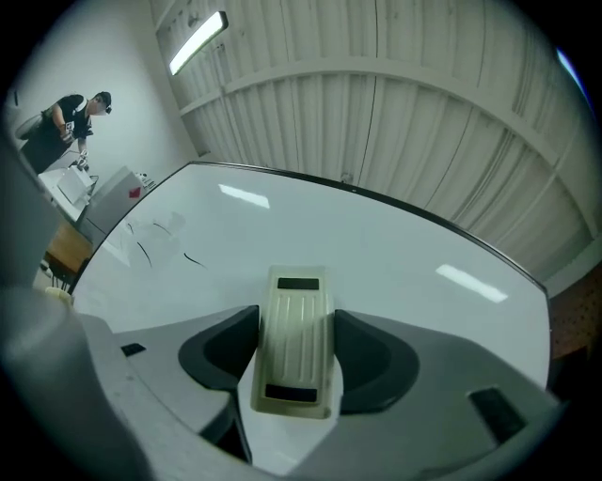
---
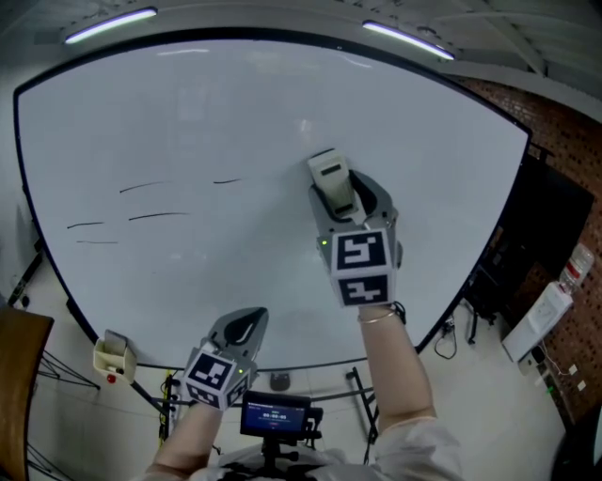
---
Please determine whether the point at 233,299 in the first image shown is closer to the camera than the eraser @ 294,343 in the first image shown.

No

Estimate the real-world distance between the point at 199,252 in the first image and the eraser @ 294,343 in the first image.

About 15.9 cm

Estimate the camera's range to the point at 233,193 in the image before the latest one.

About 23.9 cm

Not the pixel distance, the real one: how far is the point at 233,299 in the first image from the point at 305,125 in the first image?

About 150.6 cm

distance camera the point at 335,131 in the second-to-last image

About 103.8 cm

